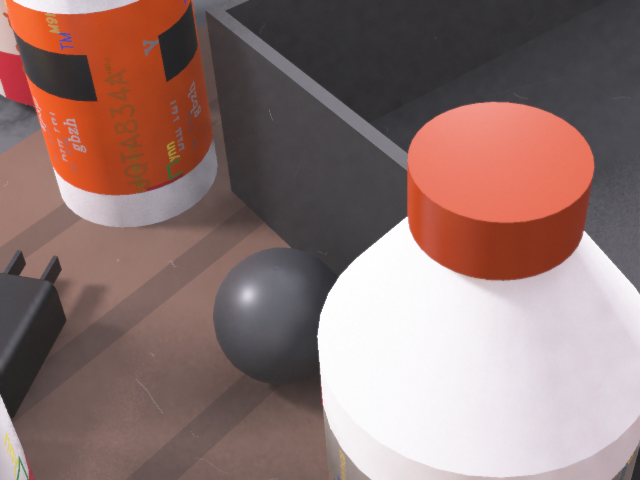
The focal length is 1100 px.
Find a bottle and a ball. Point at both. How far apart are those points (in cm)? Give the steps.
Bottle: pixel (485, 318), depth ~ 18.3 cm
Ball: pixel (273, 314), depth ~ 30.3 cm
Offset in the image plane ~ 4.1 cm
Depth offset = 30.3 - 18.3 = 12.0 cm
Distance = sqrt(offset in the image plane**2 + depth offset**2) = sqrt(4.1**2 + 12.0**2) = 12.7 cm
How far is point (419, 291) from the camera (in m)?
0.19
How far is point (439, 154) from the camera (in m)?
0.18
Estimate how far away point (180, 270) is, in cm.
36.6
